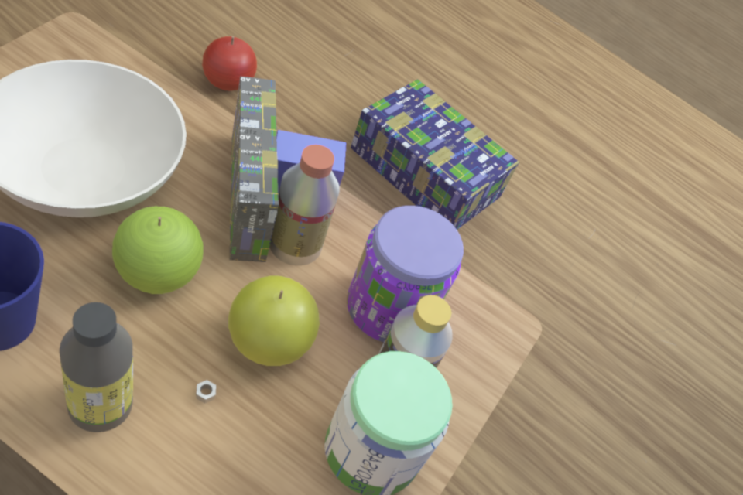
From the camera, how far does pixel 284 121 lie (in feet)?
3.061

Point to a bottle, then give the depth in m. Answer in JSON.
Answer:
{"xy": [97, 369], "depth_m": 0.589}

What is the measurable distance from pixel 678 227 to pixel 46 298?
71.6 cm

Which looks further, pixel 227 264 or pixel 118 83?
pixel 118 83

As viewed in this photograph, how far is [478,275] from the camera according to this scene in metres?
0.861

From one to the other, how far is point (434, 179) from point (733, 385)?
384mm

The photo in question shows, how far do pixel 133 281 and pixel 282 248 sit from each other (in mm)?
150

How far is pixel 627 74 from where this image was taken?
114.9 centimetres

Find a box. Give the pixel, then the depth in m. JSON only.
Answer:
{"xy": [433, 153], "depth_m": 0.868}

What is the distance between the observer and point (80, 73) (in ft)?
2.755

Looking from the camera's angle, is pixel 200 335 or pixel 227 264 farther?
pixel 227 264

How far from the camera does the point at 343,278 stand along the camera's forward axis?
816 mm

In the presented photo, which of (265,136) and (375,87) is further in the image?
(375,87)

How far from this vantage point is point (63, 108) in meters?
0.842

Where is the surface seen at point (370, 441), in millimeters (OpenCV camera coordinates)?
(-1, 148, 616)

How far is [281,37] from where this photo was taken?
102.2 centimetres

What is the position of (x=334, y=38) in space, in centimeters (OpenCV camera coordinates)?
(-4.8, -27.2, 104.6)

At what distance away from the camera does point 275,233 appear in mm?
791

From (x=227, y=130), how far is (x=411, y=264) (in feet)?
1.043
